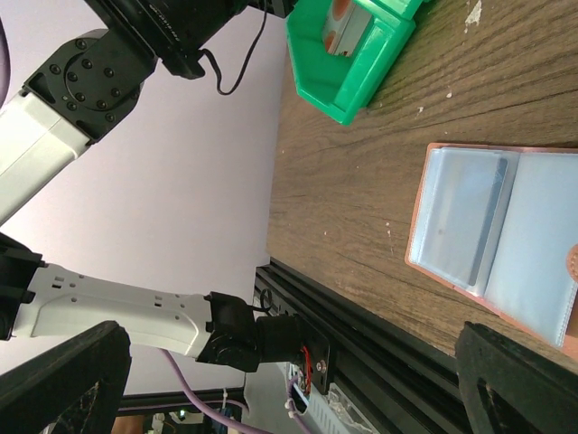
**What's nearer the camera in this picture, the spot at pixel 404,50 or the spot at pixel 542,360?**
the spot at pixel 542,360

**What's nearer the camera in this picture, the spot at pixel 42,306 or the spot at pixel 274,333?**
the spot at pixel 42,306

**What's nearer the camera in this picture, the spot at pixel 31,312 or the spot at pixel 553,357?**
the spot at pixel 553,357

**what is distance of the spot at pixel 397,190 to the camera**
33.5 cm

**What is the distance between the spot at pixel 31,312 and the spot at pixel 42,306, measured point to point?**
1.1 cm

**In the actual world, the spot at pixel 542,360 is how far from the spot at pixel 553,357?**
16.0 cm

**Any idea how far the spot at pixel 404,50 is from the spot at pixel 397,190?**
13.8 cm

